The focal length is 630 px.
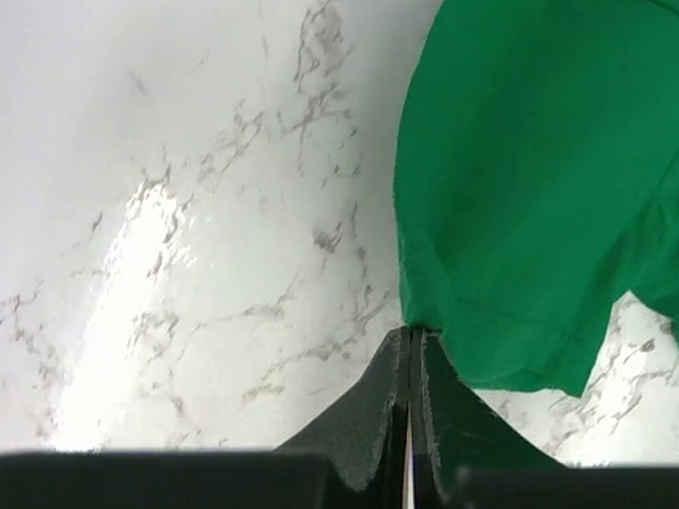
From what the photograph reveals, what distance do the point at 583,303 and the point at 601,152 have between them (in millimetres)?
66

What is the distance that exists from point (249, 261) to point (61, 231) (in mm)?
70

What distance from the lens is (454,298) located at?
0.804 ft

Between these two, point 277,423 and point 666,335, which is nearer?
point 277,423

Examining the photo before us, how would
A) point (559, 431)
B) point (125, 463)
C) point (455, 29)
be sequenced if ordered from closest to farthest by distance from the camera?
point (125, 463) → point (455, 29) → point (559, 431)

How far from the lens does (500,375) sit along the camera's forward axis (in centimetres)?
26.1

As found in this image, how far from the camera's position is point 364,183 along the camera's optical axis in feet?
0.866

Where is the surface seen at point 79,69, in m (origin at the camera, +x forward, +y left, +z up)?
(0.247, 0.096, 0.069)

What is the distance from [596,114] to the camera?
0.252 meters

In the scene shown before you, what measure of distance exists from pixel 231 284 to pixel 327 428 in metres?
0.177

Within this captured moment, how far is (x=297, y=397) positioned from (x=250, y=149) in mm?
104

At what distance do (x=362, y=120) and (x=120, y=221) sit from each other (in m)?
0.103

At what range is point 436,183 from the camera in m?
0.246

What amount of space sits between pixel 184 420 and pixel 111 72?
138mm

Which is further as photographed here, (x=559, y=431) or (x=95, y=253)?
(x=559, y=431)

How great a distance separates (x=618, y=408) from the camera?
28.9 cm

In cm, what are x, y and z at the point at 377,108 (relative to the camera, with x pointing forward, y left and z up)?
(26.2, -1.6, 6.1)

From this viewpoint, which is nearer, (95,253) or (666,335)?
(95,253)

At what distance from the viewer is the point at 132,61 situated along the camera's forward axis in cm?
24.9

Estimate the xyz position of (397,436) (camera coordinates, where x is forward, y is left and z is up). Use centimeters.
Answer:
(8.8, -0.8, -2.6)

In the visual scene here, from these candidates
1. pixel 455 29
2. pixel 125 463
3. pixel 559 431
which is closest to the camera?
pixel 125 463

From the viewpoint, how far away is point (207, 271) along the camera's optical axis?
25.9 centimetres

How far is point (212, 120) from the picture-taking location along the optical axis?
0.254 m
